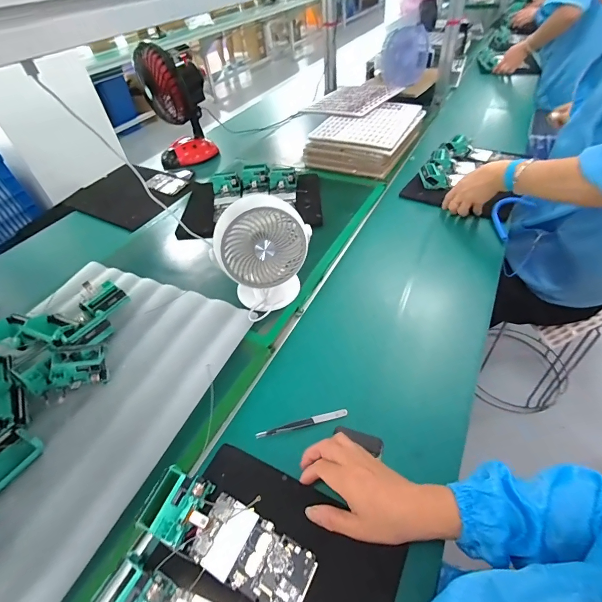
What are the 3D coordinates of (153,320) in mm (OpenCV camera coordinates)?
(-262, 34, 606)

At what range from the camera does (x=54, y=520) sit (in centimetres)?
41.1

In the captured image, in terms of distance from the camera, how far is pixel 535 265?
0.821 metres

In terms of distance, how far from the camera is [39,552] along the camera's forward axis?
0.390 meters

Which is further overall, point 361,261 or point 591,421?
point 591,421

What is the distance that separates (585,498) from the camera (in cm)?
32.0

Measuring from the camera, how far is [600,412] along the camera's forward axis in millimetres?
1338

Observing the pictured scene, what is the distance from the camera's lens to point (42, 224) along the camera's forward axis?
4.721 ft

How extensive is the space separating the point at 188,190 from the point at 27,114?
91.8 centimetres

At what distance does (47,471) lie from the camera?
17.42 inches

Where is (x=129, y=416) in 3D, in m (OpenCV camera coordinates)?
(-0.248, 0.168, 0.495)

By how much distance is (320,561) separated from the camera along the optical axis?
35.6 cm

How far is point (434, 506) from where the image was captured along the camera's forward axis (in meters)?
0.342

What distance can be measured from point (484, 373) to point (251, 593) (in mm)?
1164

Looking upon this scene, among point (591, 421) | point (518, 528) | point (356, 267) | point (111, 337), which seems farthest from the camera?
point (591, 421)

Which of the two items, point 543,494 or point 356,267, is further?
point 356,267

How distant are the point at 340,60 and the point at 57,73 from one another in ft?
4.770

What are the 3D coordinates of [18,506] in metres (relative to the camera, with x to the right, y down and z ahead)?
(-0.340, 0.247, 0.412)

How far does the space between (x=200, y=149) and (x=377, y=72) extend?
0.791m

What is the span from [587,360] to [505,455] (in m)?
0.584

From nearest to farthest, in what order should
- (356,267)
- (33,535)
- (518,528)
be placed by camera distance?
(518,528)
(33,535)
(356,267)

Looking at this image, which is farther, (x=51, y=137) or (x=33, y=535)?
(x=51, y=137)
